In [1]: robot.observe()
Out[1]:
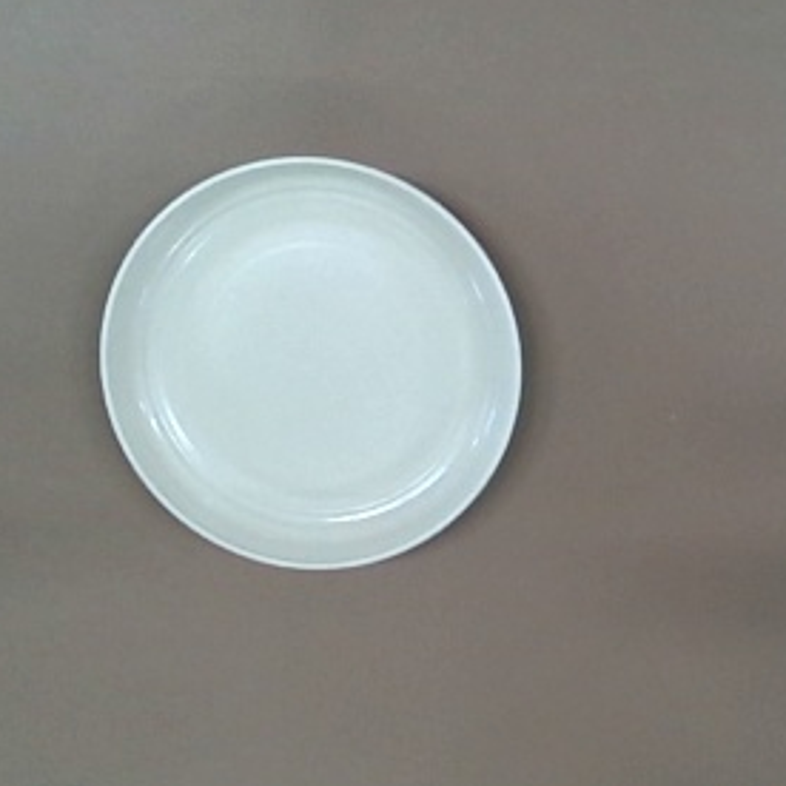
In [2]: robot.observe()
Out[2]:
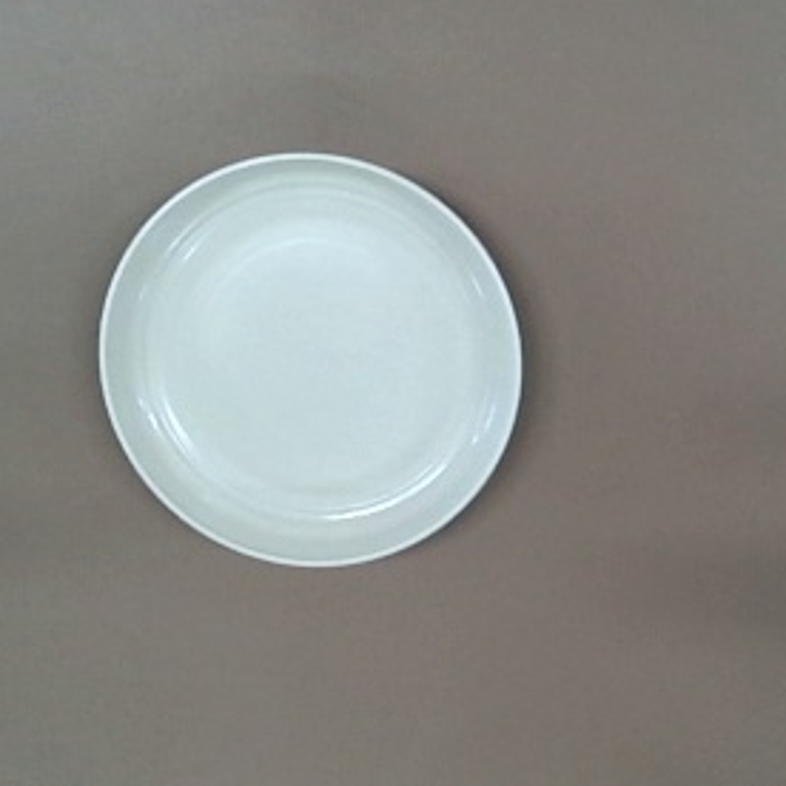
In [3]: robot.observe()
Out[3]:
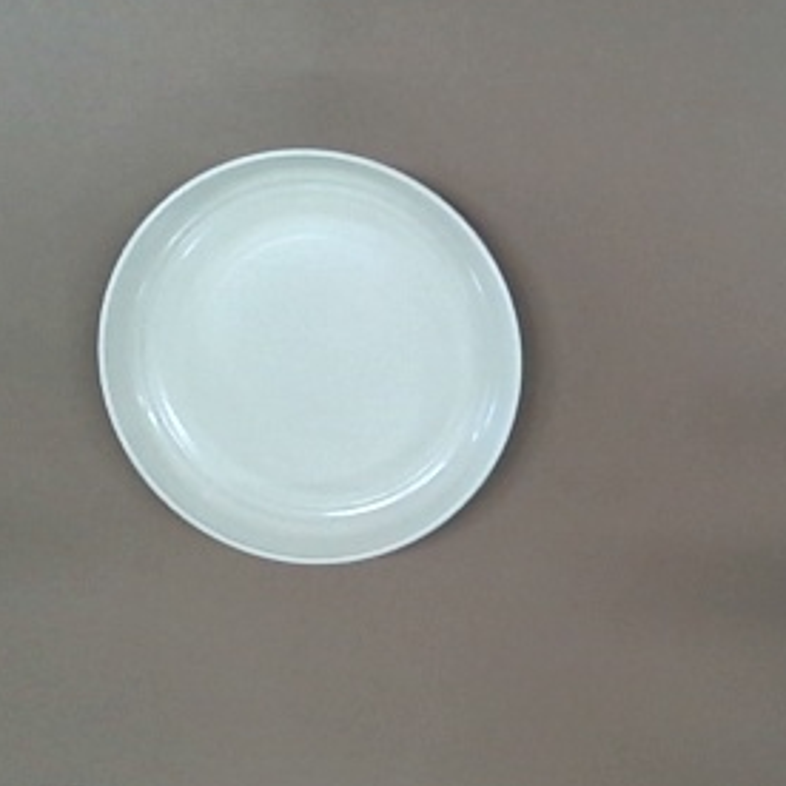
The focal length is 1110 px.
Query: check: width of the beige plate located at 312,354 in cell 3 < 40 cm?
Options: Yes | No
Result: Yes
